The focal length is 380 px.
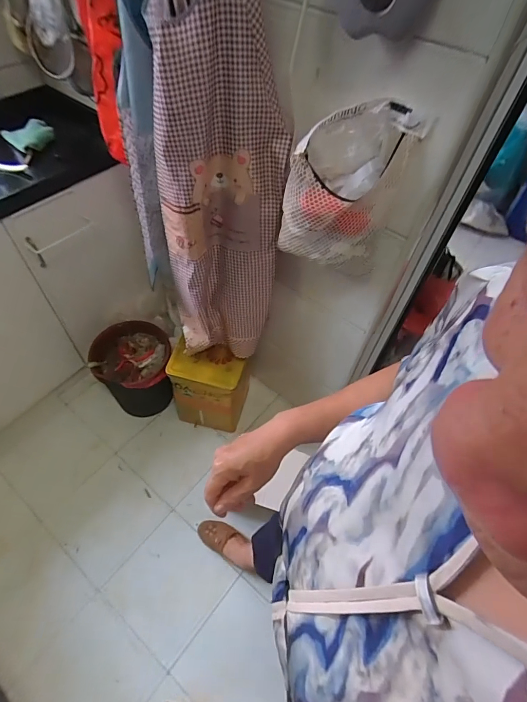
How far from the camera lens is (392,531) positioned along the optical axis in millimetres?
264

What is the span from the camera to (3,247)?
0.986m

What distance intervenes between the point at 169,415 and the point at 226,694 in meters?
0.839

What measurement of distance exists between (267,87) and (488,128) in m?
0.416

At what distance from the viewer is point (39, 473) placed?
1288 mm

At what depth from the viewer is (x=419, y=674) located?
228 mm

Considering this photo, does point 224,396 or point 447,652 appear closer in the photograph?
point 447,652

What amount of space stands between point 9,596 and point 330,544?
1.250 meters

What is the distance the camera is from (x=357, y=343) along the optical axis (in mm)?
1077

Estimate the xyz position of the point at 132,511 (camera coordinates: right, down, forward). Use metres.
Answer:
(-0.432, 0.528, 1.244)

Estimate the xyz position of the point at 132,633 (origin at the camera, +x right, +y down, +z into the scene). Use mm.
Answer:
(-367, 792, 1060)

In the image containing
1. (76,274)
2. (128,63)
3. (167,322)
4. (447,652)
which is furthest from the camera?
(167,322)

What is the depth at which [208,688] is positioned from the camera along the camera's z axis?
1000 millimetres

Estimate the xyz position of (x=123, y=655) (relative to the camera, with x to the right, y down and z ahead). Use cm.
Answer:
(-37.9, 82.8, 102.6)

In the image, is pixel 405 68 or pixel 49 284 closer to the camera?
pixel 405 68

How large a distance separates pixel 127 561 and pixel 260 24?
1.373 m

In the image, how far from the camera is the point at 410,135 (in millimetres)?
626

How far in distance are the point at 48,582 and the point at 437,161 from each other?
1469mm

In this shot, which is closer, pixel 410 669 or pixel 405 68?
pixel 410 669

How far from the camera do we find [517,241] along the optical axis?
2092 millimetres

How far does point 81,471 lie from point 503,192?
2.491 m

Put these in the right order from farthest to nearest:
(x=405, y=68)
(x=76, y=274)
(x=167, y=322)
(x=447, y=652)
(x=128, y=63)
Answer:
1. (x=167, y=322)
2. (x=76, y=274)
3. (x=128, y=63)
4. (x=405, y=68)
5. (x=447, y=652)

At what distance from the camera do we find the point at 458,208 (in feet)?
2.806
